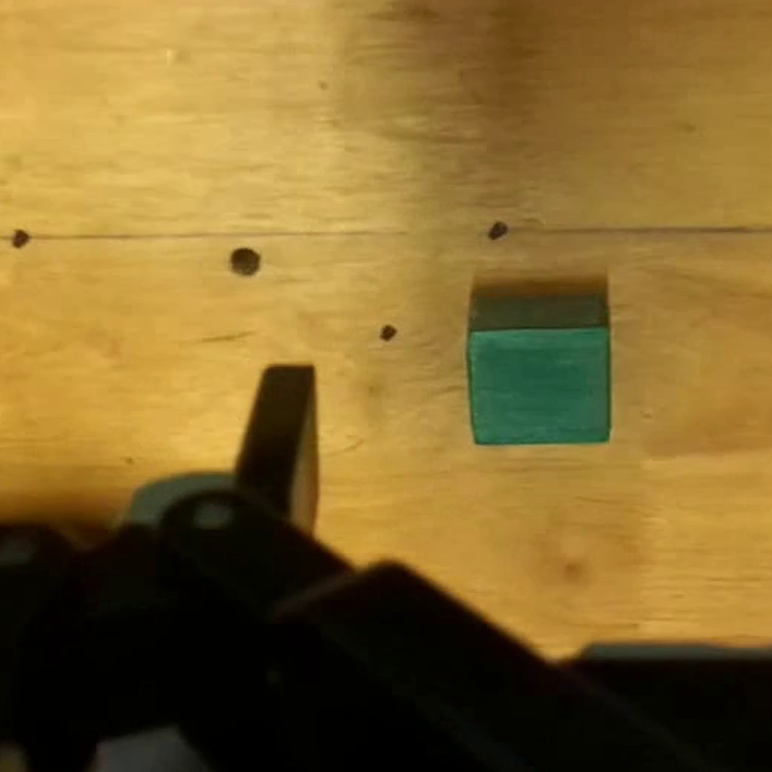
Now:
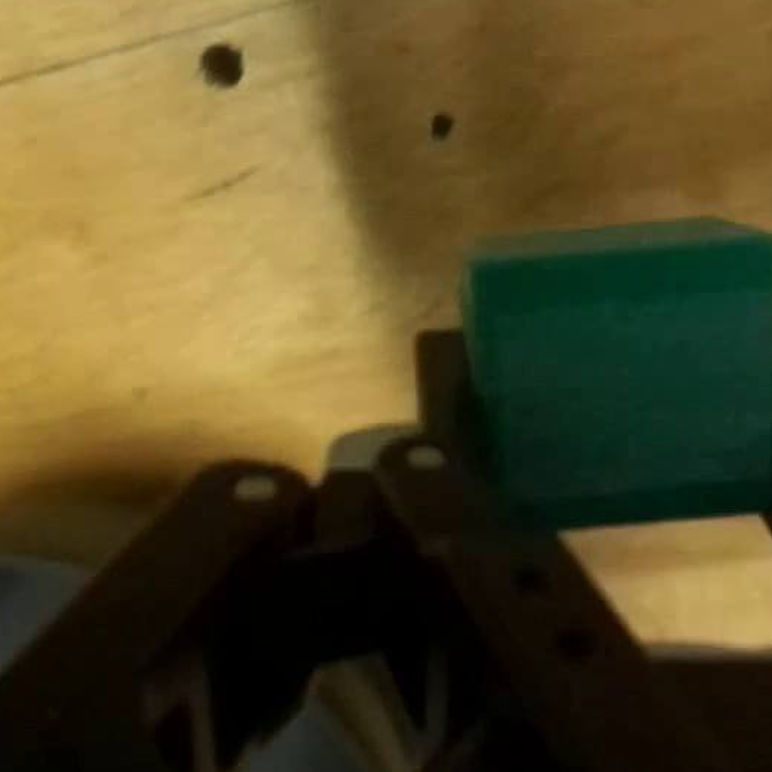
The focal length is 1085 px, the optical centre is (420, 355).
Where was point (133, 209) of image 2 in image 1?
[157, 339]
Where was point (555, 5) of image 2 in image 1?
[479, 276]
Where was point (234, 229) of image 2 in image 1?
[228, 368]
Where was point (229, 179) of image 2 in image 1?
[232, 335]
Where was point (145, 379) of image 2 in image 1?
[137, 454]
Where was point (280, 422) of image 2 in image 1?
hidden
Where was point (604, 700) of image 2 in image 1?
on the gripper
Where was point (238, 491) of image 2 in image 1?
on the gripper
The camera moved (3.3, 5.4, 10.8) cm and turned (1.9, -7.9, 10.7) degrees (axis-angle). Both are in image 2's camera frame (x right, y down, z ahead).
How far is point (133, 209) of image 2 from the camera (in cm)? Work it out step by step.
In image 1: (157, 339)
Lens distortion: small
Without the rotation = (157, 339) rotated by (-1.9, 7.9, -10.7) degrees = (315, 409)
Disparity in y = 409 - 209 = 200 px
Pixels from centre = 409 - 355 = 54 px
Depth = (focal length × move down - pixels from centre × move ahead) / disparity = (1085 × 5.4 - 54 × 10.8) / 200 = (5859 - 583.2) / 200 = 5275.8 / 200 = 26.4 cm
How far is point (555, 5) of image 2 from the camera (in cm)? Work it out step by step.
In image 1: (479, 276)
Lens distortion: small
Without the rotation = (479, 276) rotated by (-1.9, 7.9, -10.7) degrees = (617, 287)
Disparity in y = 287 - 5 = 282 px
Pixels from centre = 287 - 355 = -68 px
Depth = (focal length × move down - pixels from centre × move ahead) / disparity = (1085 × 5.4 - (-68) × 10.8) / 282 = (5859 - (-734.4)) / 282 = 6593.4 / 282 = 23.4 cm
